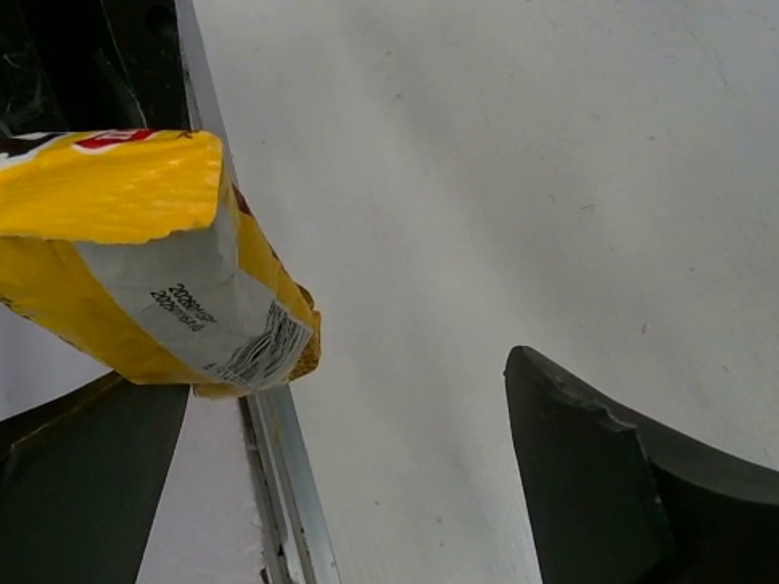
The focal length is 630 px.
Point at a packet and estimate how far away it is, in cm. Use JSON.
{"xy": [119, 238], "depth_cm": 7.7}
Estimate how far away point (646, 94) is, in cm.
31.4
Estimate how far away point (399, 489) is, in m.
0.34
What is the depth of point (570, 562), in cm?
10.4
